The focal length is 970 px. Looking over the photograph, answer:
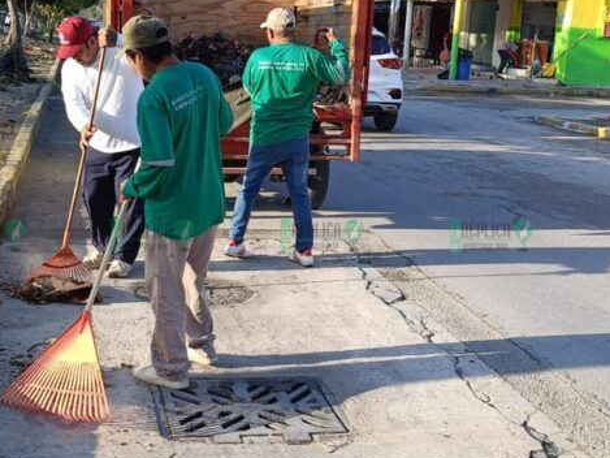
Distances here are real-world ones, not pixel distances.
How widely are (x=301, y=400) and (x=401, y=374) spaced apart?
2.10 feet

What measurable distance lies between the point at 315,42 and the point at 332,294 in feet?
13.8

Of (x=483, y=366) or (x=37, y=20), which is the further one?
(x=37, y=20)

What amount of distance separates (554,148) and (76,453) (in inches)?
484

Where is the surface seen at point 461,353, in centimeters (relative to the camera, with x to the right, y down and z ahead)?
(86, 69, 544)

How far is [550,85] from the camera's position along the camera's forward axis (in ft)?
100

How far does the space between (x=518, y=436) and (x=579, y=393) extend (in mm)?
690

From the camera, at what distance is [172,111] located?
439 centimetres

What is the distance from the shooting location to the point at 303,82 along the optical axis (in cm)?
697

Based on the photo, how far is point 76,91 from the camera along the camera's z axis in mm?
6360

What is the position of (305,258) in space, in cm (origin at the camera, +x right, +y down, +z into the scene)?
(0, 21, 714)

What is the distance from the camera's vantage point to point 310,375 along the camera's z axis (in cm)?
502

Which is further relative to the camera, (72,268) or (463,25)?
(463,25)

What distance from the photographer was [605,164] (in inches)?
532

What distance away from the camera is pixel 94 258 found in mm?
6754

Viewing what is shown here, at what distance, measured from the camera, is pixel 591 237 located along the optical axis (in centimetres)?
853

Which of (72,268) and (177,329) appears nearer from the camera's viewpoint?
(177,329)

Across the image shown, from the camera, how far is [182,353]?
4689 millimetres

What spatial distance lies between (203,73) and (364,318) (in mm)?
2078

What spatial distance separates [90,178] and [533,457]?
3620mm

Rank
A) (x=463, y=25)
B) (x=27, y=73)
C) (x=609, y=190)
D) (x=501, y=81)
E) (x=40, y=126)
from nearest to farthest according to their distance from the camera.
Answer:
(x=609, y=190) → (x=40, y=126) → (x=27, y=73) → (x=501, y=81) → (x=463, y=25)

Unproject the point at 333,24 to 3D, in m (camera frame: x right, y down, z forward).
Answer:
(0.27, -1.96, 9.39)

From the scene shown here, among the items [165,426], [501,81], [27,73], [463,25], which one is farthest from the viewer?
[463,25]
